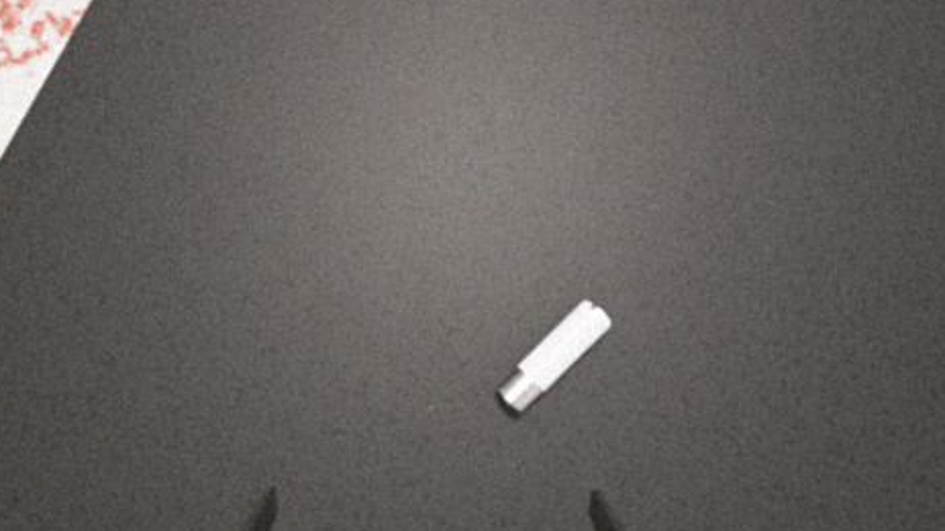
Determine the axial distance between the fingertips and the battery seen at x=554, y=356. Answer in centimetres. 9.3
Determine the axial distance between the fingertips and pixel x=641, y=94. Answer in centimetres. 15.9
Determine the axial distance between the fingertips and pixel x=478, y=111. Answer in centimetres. 16.0
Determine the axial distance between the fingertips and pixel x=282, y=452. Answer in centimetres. 9.7
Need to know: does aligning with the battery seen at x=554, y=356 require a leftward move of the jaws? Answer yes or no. No
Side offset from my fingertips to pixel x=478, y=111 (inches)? 1.0 right
